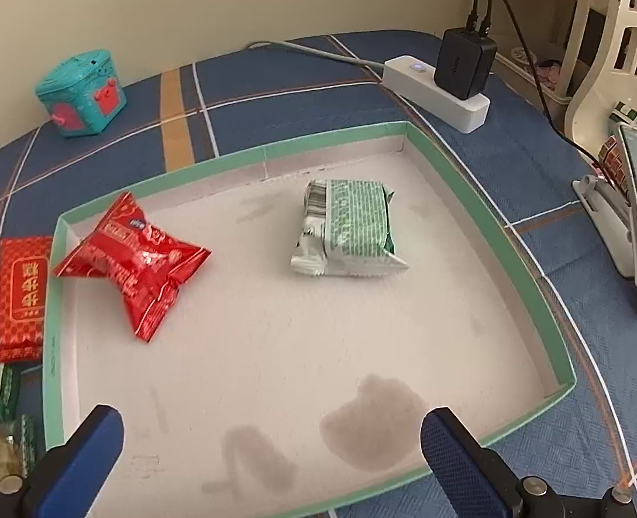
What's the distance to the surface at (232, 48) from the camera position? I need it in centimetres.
43.8
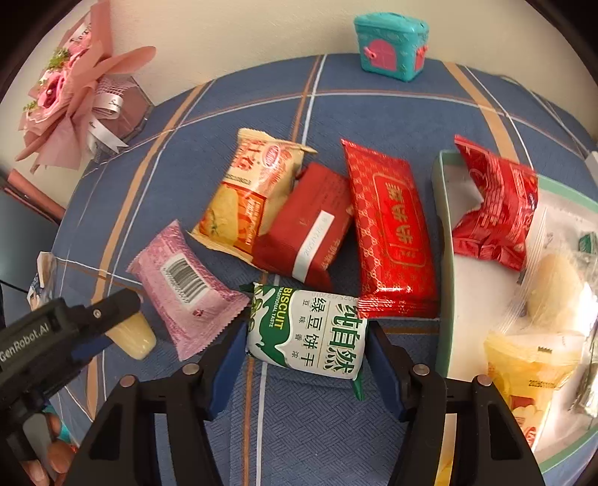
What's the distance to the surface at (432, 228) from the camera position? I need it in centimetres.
13.7
